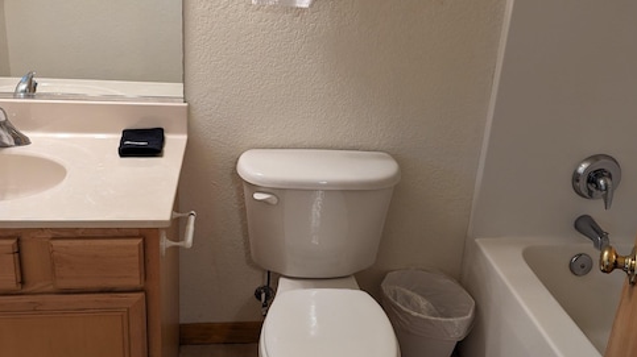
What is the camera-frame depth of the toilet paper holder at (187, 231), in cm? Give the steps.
Edge pixels: (194, 210), (163, 253)
True size across the line of sight ≈ 13.6 cm
Size in the image = √((194 − 163)² + (253 − 210)²) = 53 px
Focal length ≈ 610 px
Distance = focal length × true size ÷ size in the image = 610 × 13.6 ÷ 53 = 156.5 cm
